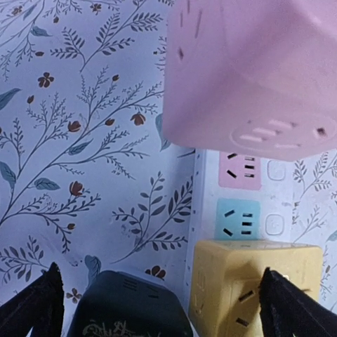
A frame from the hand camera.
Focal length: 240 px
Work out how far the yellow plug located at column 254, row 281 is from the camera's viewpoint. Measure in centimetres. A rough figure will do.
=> 10 cm
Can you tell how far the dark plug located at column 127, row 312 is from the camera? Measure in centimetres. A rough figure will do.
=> 9 cm
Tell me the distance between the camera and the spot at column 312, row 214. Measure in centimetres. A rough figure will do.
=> 20 cm
